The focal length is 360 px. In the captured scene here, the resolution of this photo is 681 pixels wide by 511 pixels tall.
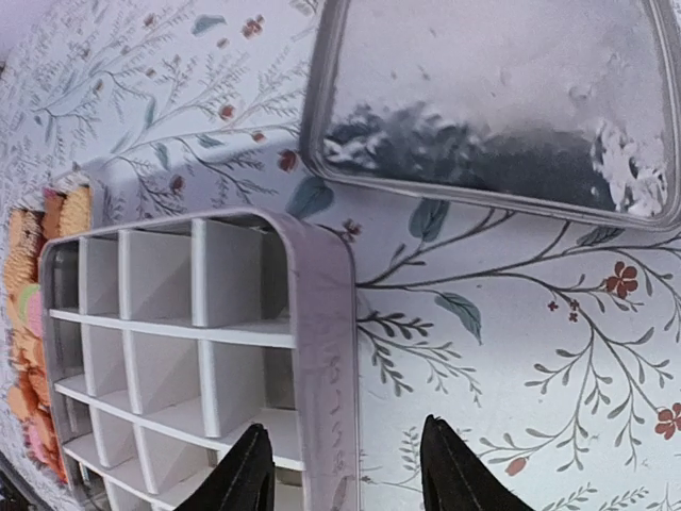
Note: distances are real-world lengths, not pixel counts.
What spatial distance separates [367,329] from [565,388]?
93mm

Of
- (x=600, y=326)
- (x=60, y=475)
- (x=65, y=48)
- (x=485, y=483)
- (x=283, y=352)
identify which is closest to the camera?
(x=485, y=483)

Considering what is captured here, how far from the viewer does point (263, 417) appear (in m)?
0.145

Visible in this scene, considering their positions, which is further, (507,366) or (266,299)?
(266,299)

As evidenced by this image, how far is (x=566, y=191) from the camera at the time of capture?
0.430 feet

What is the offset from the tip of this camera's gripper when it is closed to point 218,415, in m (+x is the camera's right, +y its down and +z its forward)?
(-0.049, 0.010, 0.032)

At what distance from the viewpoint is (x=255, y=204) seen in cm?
18.2

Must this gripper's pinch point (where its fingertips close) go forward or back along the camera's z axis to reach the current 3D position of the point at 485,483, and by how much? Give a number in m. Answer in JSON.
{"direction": "back", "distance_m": 0.033}

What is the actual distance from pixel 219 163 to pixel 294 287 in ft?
0.383

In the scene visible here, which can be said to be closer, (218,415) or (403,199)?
(218,415)

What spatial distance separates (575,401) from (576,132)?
0.383 ft

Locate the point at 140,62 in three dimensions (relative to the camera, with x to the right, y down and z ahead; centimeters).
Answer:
(-16.0, -15.2, 23.0)

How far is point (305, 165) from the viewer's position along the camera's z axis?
17.3 centimetres

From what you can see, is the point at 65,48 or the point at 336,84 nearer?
the point at 336,84

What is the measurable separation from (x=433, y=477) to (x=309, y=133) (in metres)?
0.155

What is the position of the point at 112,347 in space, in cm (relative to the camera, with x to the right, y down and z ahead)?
(-12.5, 5.1, 16.6)

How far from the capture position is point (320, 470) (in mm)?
114

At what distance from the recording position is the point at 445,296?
0.487ft

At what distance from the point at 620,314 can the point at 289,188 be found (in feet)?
0.540

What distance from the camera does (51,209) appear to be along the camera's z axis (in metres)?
0.241

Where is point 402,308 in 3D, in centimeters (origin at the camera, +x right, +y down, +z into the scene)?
(2.6, 2.4, 15.4)

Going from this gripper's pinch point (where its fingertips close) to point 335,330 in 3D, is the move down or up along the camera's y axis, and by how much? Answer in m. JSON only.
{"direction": "up", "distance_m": 0.023}

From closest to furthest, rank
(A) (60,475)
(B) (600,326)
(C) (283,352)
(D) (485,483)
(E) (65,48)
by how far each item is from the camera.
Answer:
(D) (485,483) → (B) (600,326) → (C) (283,352) → (A) (60,475) → (E) (65,48)

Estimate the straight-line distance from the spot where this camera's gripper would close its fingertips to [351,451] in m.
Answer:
0.064

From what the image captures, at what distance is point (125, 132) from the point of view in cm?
22.8

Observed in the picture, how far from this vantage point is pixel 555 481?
0.406 ft

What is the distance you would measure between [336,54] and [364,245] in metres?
0.101
